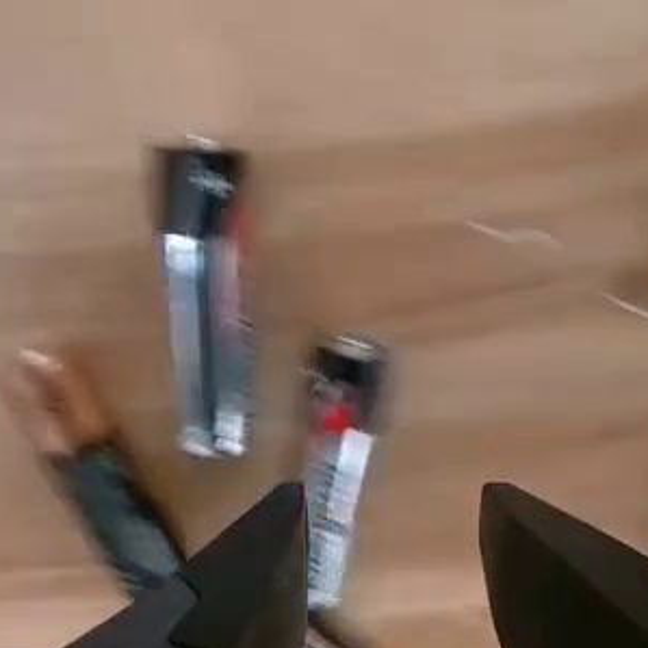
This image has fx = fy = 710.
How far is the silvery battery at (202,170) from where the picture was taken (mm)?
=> 115 mm.
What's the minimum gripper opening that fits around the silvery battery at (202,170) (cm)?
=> 1.3 cm.
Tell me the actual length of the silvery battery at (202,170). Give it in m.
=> 0.055 m.
